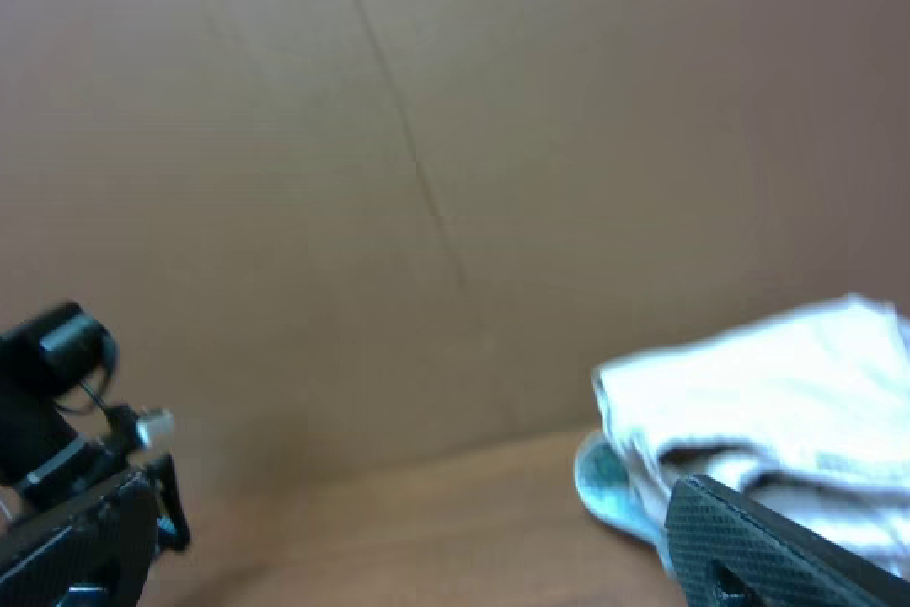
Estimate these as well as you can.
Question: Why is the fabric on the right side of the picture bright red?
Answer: The fabric on the right is not bright red; it is mostly white, with some light blue.

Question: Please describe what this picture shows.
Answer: The picture shows a crumpled pile of white and light blue fabric on a brown surface, with a black robotic device at the left and dark gripper fingers at the lower edges.

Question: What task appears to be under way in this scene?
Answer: A robot appears to be handling or preparing to handle some fabric.

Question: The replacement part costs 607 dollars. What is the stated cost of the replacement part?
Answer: 607 dollars

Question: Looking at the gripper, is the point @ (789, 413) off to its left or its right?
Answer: right

